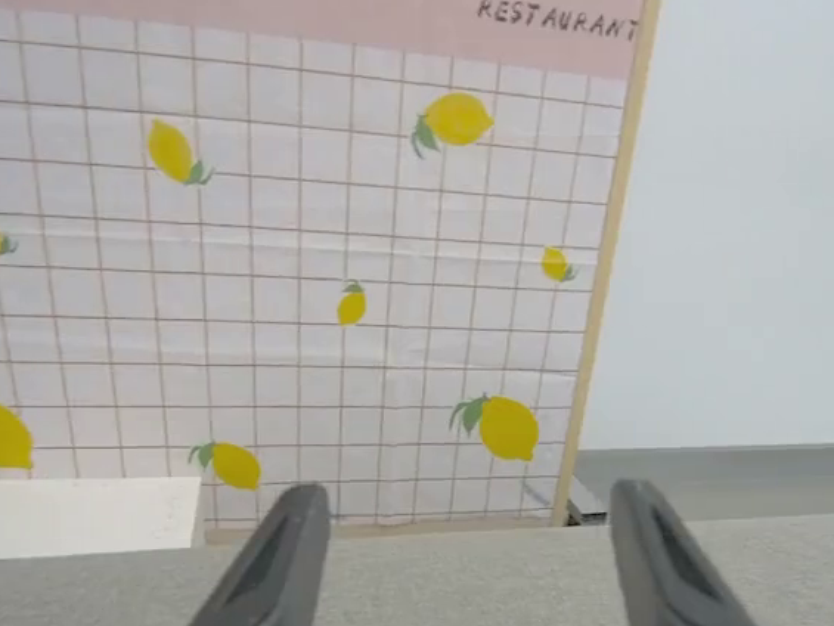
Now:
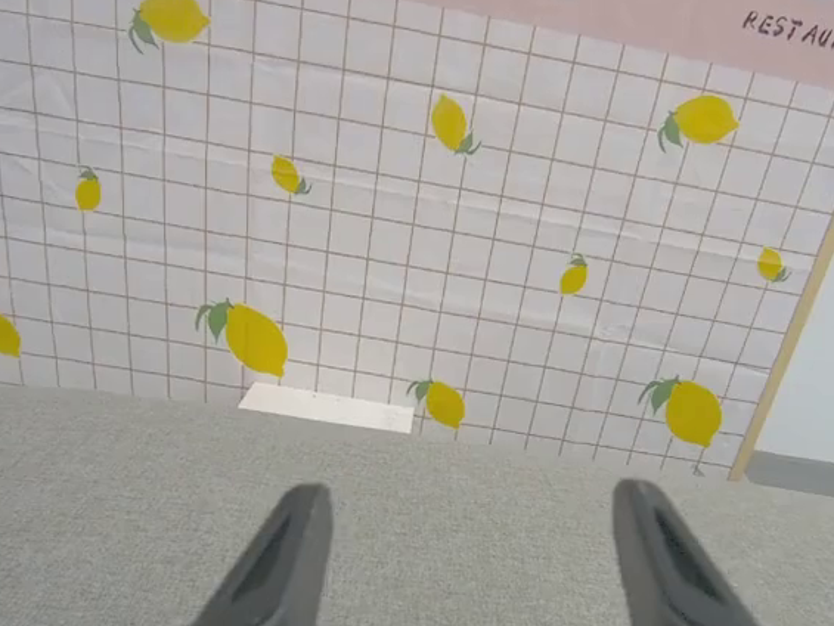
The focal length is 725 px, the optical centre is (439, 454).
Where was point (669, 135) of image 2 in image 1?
[423, 139]
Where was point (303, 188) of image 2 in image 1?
[7, 246]
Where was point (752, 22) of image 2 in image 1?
[487, 10]
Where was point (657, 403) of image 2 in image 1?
[469, 425]
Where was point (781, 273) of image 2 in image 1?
[568, 272]
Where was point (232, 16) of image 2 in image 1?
out of view
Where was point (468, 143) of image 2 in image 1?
[198, 172]
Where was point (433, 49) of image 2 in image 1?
[133, 69]
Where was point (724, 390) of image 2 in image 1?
[534, 400]
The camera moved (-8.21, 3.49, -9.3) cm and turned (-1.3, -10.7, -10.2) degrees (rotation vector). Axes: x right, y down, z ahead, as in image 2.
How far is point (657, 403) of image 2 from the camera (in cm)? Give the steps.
In image 1: (469, 425)
Lens distortion: small
Corrected for the turn = (469, 425) rotated by (1.3, 10.7, 10.2) degrees = (613, 426)
Shift in x = 613 − 657 = -44 px
Pixels from centre = 613 − 439 = 174 px
Depth = (focal length × move right − pixels from centre × move ahead) ÷ shift = (725 × (-8.21) − 174 × (-9.3)) ÷ (-44) = (-5952.25 − (-1618.2)) ÷ (-44) = -4334.05 ÷ (-44) = 98.5 cm
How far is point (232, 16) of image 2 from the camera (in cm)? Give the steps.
In image 1: out of view, so can't triangulate
Depth by eye ≈ 77.2 cm
